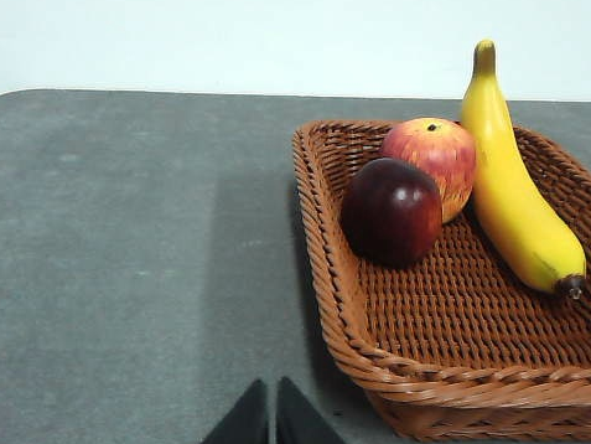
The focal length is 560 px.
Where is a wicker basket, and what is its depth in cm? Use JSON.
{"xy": [455, 349], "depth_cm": 29.9}
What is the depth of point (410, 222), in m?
0.333
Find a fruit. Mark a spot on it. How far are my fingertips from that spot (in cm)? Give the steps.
Where the fingertips would meet: at (277, 395), depth ≈ 12.3 cm
Fruit: at (433, 144), depth ≈ 37.2 cm
Forward = object depth - fingertip depth = 37.2 - 12.3 = 24.9 cm
Right of the fingertips ≈ 10.4 cm
Down from the fingertips ≈ -10.6 cm
Distance = sqrt(forward^2 + right^2 + down^2) = sqrt(24.9^2 + 10.4^2 + (-10.6)^2) = 29.0 cm
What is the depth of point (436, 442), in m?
0.258
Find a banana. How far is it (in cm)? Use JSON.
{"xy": [543, 252], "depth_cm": 32.1}
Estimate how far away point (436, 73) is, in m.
0.692
